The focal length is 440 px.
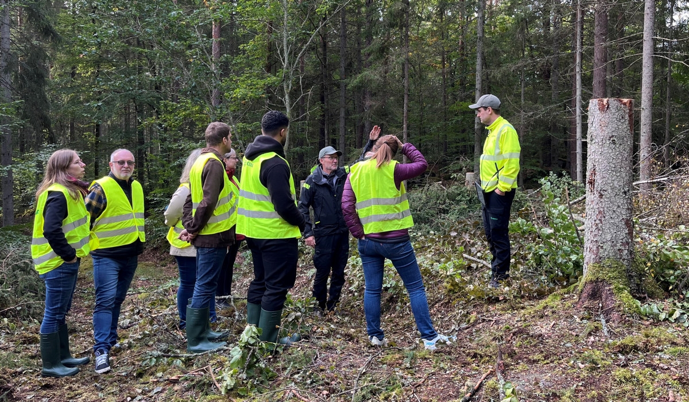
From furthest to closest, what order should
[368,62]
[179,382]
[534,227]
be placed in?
[368,62] > [534,227] > [179,382]

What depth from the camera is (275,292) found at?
386 centimetres

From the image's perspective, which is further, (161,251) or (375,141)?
(161,251)

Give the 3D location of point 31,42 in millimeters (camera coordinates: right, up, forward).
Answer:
(-12504, 6350, 17562)

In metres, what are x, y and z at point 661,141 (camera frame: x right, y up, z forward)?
(13.07, 2.45, 18.09)

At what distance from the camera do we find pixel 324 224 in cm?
541

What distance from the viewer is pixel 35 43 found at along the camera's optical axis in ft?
58.0

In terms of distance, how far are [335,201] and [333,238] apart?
1.50 ft

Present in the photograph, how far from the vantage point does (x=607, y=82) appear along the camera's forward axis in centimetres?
1658

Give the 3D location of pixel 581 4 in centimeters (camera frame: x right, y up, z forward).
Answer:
(769, 639, 1427)

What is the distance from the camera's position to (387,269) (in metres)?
6.63

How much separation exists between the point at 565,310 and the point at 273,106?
14.5m

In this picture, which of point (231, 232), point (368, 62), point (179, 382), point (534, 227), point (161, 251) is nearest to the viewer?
point (179, 382)

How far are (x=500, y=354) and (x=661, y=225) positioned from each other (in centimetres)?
374

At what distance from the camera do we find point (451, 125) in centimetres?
2127

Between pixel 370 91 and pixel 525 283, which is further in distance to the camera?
pixel 370 91

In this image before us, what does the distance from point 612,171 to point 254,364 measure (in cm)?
357

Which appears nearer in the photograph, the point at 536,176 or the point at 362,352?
the point at 362,352

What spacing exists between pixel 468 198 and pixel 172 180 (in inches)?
394

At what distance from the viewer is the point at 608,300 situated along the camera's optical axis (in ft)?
12.8

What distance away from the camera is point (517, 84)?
65.6 ft

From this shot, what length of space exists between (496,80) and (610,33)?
4234 mm

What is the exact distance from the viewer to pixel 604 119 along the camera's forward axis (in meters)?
4.04
